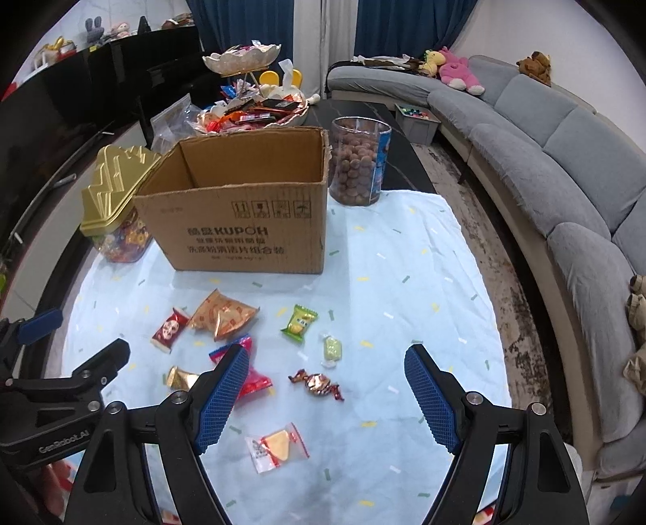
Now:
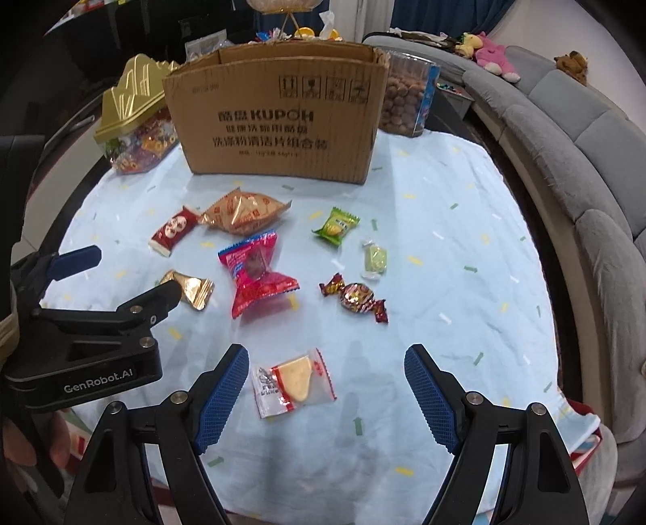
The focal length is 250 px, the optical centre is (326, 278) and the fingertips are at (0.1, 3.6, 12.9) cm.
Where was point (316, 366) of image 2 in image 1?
[291, 436]
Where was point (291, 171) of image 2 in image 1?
[258, 269]
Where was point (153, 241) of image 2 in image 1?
[154, 340]
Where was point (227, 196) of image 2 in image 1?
[208, 301]
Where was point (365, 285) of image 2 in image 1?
[323, 374]
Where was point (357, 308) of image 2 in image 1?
[318, 392]
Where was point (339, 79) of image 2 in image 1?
[283, 201]
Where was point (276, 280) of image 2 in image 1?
[254, 379]
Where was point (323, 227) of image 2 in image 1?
[288, 327]
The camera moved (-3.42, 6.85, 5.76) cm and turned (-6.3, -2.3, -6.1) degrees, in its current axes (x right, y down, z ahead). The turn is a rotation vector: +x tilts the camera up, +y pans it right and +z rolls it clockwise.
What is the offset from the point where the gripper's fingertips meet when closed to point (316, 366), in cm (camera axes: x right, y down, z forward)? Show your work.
Same point in image 1: (291, 436)
Lens distortion: too large to triangulate
Estimated depth ≈ 17.5 cm
Right of the camera ≈ -0.8 cm
Down from the camera ≈ 6.5 cm
From the fingertips = (right, down, depth) − fingertips = (-0.8, 6.5, 17.5) − (0.1, 3.6, 12.9) = (-0.9, 2.9, 4.6) cm
If I closed now, would that point be between the fingertips? no
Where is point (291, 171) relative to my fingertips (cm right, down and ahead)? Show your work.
Same point in image 1: (258, 269)
Lens distortion: too large to triangulate
Estimated depth ≈ 27.1 cm
Right of the camera ≈ -4.1 cm
Down from the camera ≈ -12.5 cm
From the fingertips = (right, down, depth) − fingertips = (-4.1, -12.5, 27.1) − (0.1, 3.6, 12.9) = (-4.2, -16.1, 14.2) cm
If I closed now, would that point be between the fingertips? no
